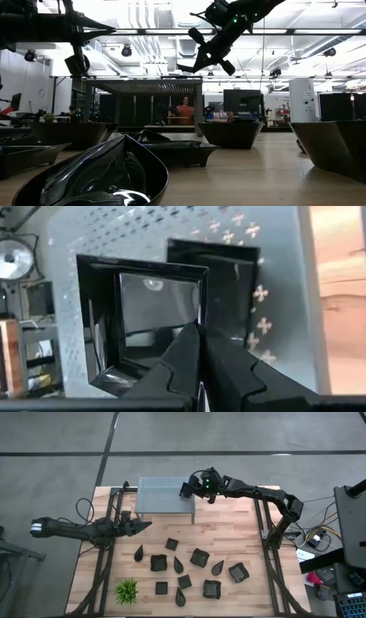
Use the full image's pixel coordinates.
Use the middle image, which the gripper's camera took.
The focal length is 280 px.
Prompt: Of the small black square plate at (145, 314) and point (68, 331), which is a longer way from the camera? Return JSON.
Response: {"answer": "point (68, 331)"}

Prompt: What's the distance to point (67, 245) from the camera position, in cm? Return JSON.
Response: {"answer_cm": 31.0}

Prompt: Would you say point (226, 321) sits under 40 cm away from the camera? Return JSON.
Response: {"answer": true}

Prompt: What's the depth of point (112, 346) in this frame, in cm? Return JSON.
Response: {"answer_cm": 15.6}

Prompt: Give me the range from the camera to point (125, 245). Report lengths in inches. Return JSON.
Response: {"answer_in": 8.9}

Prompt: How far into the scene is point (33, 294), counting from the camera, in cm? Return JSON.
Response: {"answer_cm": 207.9}

